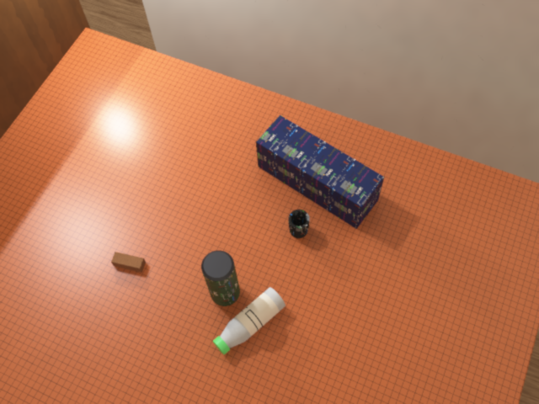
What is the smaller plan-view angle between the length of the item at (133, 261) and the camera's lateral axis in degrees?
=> 14°
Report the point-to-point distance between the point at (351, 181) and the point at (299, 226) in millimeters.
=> 123 mm
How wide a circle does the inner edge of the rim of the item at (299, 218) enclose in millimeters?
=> 30 mm
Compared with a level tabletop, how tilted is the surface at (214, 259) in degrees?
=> 0°
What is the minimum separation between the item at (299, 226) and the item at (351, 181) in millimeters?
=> 46 mm
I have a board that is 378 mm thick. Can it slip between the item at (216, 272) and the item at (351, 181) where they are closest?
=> No
